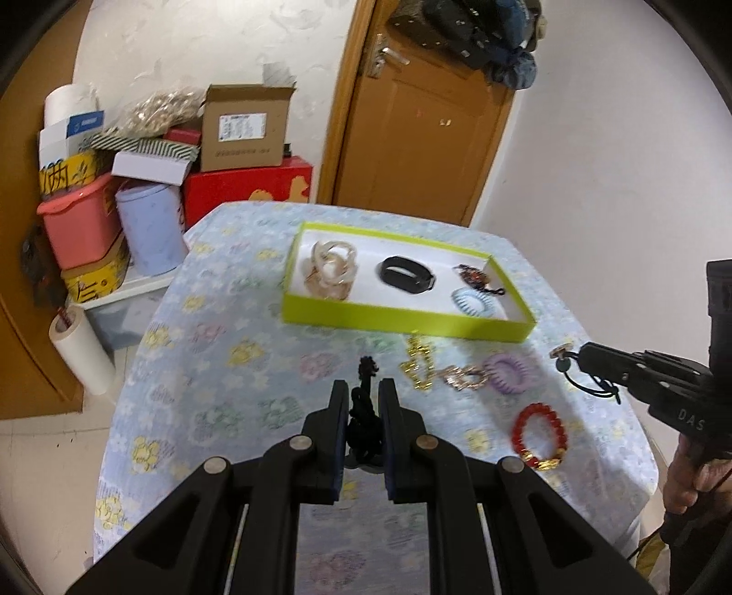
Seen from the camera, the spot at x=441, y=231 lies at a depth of 492 millimeters.
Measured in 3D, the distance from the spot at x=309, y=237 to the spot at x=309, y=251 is 18 millimeters.
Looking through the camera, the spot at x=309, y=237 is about 350 millimeters away.
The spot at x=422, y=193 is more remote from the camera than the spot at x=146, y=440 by 1053 millimeters.
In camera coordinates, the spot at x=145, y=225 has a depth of 534 millimeters.
